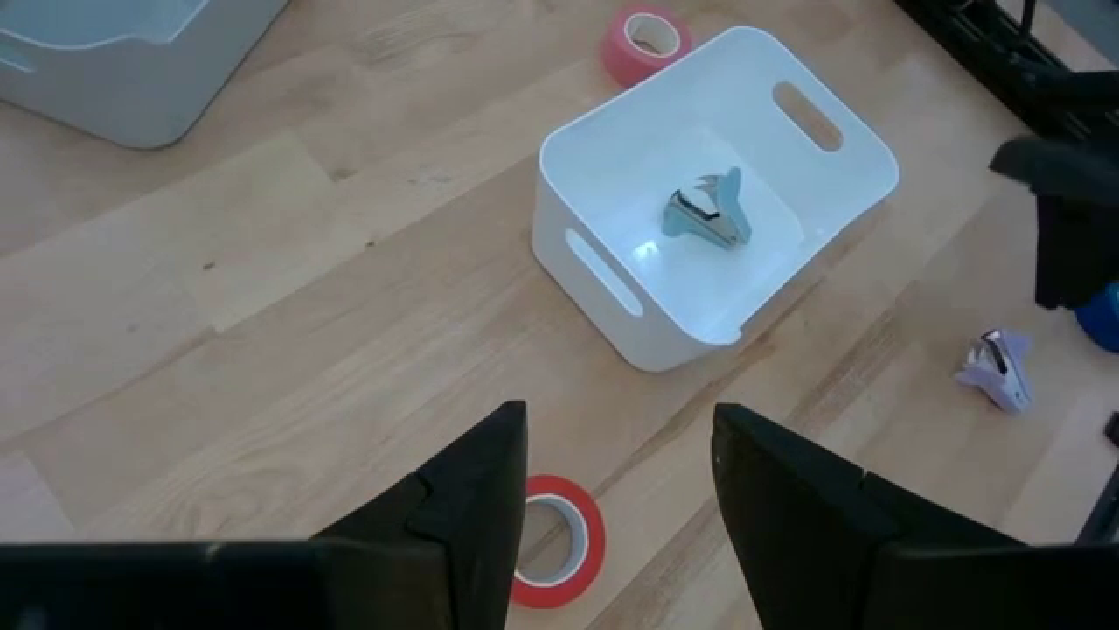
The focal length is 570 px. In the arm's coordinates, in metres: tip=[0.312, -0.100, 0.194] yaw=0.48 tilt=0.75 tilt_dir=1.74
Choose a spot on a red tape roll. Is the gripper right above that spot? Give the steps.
Red tape roll: at (549, 490)
Spot straight below the gripper: (477, 490)
Gap right in the picture ≈ 0.032 m
Gap up in the picture ≈ -0.001 m
Picture right, in the arm's axes = (cos(yaw), sin(yaw)) = (cos(0.48), sin(0.48)) = (0.887, 0.462)
Picture up, in the arm's axes = (-sin(yaw), cos(yaw)) = (-0.462, 0.887)
Move = gap right × picture right + gap up × picture up = 0.032 × (0.887, 0.462) + (-0.001) × (-0.462, 0.887) = (0.029, 0.014) m
Goal = tip + move = (0.312, -0.100) + (0.029, 0.014) = (0.341, -0.086) m
Distance to move = √(0.029² + 0.014²) = 0.032 m
Lined up (within 0.02 m)? 0.032 ≥ 0.02, so no
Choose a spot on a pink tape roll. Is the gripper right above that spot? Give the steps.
Pink tape roll: at (647, 41)
Spot straight below the gripper: (477, 490)
Gap right in the picture ≈ 0.109 m
Gap up in the picture ≈ 0.323 m
Picture right, in the arm's axes = (cos(yaw), sin(yaw)) = (cos(0.48), sin(0.48)) = (0.887, 0.462)
Picture up, in the arm's axes = (-sin(yaw), cos(yaw)) = (-0.462, 0.887)
Move = gap right × picture right + gap up × picture up = 0.109 × (0.887, 0.462) + 0.323 × (-0.462, 0.887) = (-0.053, 0.337) m
Goal = tip + move = (0.312, -0.100) + (-0.053, 0.337) = (0.259, 0.237) m
Distance to move = √((-0.053)² + 0.337²) = 0.341 m
Lined up (within 0.02 m)? 0.341 ≥ 0.02, so no
